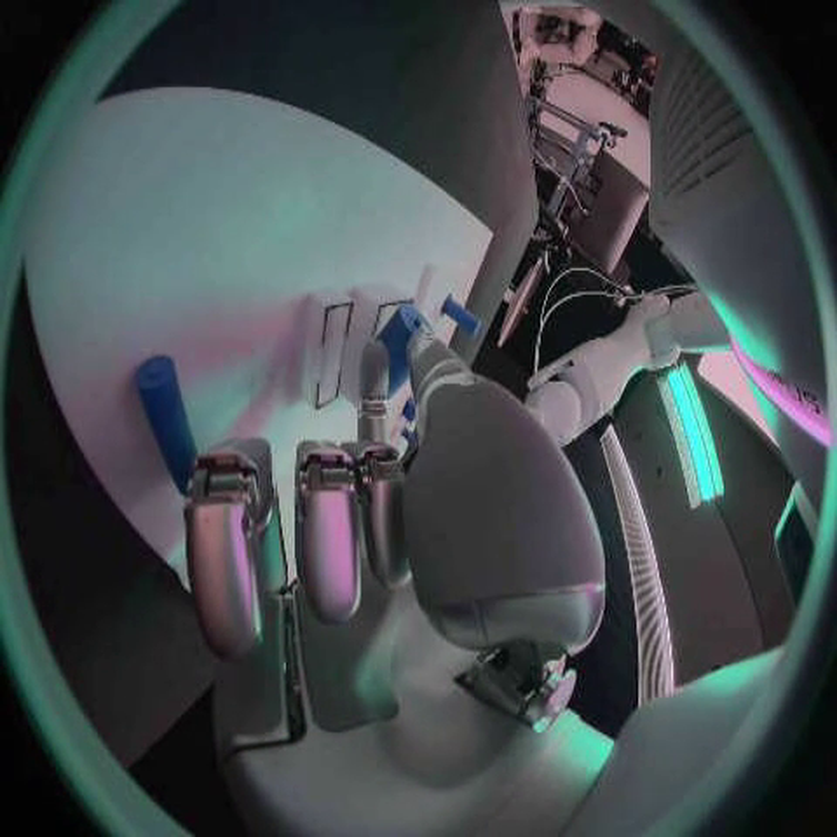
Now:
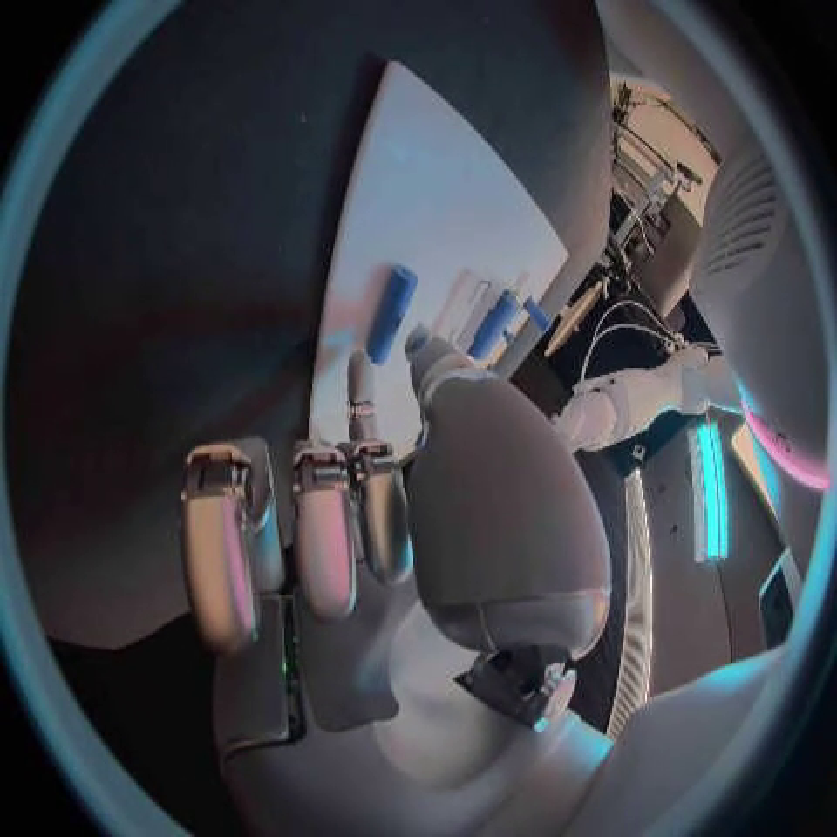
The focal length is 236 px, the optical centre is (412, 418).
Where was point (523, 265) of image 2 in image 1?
[423, 262]
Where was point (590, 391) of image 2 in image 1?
[548, 381]
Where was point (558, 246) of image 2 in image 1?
[475, 225]
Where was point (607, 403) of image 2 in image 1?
[569, 390]
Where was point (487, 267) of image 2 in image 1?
[349, 285]
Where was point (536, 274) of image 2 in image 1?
[450, 268]
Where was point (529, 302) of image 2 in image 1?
[450, 307]
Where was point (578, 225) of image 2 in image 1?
[497, 194]
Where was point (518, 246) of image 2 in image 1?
[401, 237]
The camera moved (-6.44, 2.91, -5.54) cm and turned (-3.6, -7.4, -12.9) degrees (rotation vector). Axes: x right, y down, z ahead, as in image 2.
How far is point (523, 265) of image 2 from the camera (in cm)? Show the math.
Same point in image 1: (423, 262)
Lens distortion: too large to triangulate
Depth by eye ≈ 20.8 cm
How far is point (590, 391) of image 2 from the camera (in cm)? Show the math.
Same point in image 1: (548, 381)
Lens distortion: too large to triangulate
Depth by eye ≈ 36.9 cm
